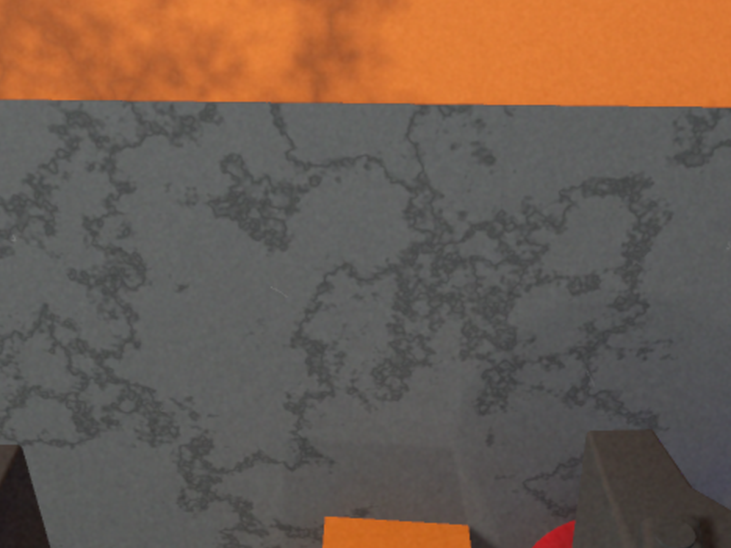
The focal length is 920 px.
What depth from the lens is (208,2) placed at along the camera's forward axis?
21.5 centimetres

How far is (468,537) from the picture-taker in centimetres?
29.0

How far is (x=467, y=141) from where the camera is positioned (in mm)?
230

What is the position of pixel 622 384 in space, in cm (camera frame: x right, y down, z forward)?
(7.5, 3.2, 26.7)

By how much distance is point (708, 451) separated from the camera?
27.9cm

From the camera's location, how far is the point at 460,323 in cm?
25.7

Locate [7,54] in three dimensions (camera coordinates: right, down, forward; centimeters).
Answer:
(-8.6, -5.3, 22.2)

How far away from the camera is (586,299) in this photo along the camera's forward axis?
9.95 inches

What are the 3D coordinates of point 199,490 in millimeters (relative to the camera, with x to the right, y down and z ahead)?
(-52, 68, 289)

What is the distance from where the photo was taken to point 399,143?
0.758 feet

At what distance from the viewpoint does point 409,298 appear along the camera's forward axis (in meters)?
0.25

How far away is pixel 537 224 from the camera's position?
9.51 inches
